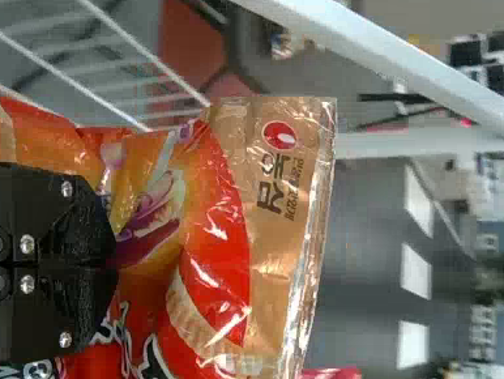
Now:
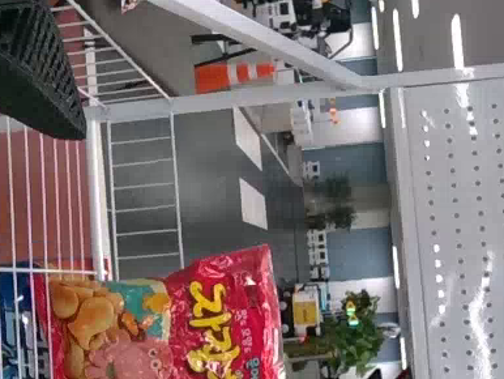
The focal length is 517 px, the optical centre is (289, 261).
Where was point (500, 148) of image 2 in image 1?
out of view
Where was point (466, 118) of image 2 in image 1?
out of view
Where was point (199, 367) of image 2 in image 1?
out of view
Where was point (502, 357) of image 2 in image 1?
out of view
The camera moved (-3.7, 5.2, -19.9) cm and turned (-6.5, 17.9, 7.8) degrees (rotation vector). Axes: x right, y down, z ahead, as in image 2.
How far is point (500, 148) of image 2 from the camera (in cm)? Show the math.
In image 1: out of view, so can't triangulate
Depth ≈ 54.1 cm
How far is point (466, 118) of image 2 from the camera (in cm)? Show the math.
In image 1: out of view, so can't triangulate
Depth ≈ 54.7 cm
